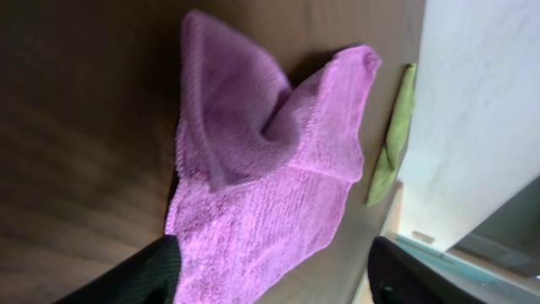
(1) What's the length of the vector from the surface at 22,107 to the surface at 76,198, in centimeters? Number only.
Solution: 3.6
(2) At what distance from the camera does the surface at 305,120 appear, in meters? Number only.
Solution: 0.144
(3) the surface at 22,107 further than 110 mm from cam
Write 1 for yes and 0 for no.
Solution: 0
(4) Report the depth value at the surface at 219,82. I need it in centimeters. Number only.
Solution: 11.8
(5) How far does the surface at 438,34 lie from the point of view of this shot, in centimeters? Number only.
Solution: 55.4
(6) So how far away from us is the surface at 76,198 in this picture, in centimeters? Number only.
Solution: 9.7
